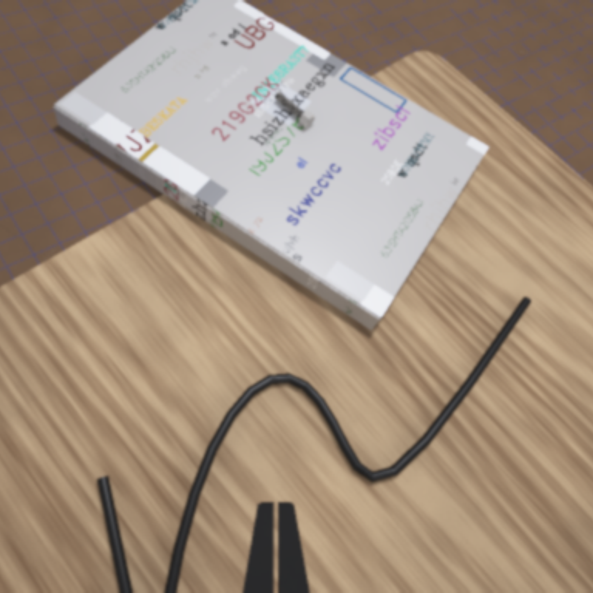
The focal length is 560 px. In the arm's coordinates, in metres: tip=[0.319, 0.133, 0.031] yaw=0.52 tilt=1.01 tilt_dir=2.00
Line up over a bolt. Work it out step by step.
Bolt: at (303, 116)
Where the gripper would land if lowered straight down: (236, 541)
Error right in the image ≈ 0.029 m
Error up in the image ≈ 0.216 m
Image right, in the arm's axes = (cos(yaw), sin(yaw)) = (cos(0.52), sin(0.52)) = (0.868, 0.497)
Image up, in the arm's axes = (-sin(yaw), cos(yaw)) = (-0.497, 0.868)
Move = error right · image right + error up · image up = 0.029 · (0.868, 0.497) + 0.216 · (-0.497, 0.868) = (-0.082, 0.202) m
Goal = tip + move = (0.319, 0.133) + (-0.082, 0.202) = (0.237, 0.335) m
Distance to move = √((-0.082)² + 0.202²) = 0.218 m
Lined up before moving (within 0.02 m)? 0.218 ≥ 0.02, so no
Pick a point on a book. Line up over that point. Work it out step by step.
Book: at (260, 159)
Where the gripper would land if lowered straight down: (236, 541)
Error right in the image ≈ 0.006 m
Error up in the image ≈ 0.188 m
Image right, in the arm's axes = (cos(yaw), sin(yaw)) = (cos(0.52), sin(0.52)) = (0.868, 0.497)
Image up, in the arm's axes = (-sin(yaw), cos(yaw)) = (-0.497, 0.868)
Move = error right · image right + error up · image up = 0.006 · (0.868, 0.497) + 0.188 · (-0.497, 0.868) = (-0.088, 0.166) m
Goal = tip + move = (0.319, 0.133) + (-0.088, 0.166) = (0.231, 0.299) m
Distance to move = √((-0.088)² + 0.166²) = 0.188 m
Lined up before moving (within 0.02 m)? 0.188 ≥ 0.02, so no
